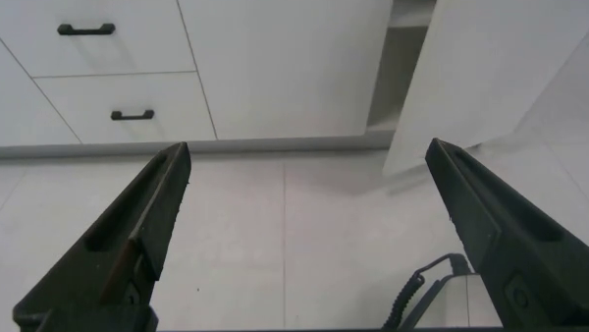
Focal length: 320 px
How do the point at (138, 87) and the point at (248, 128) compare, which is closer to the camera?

the point at (138, 87)

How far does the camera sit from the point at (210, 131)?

~32.1 inches

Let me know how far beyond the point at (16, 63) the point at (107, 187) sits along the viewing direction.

~9.2 inches

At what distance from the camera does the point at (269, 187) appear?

~34.4 inches

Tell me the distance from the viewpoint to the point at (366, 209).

~32.6 inches

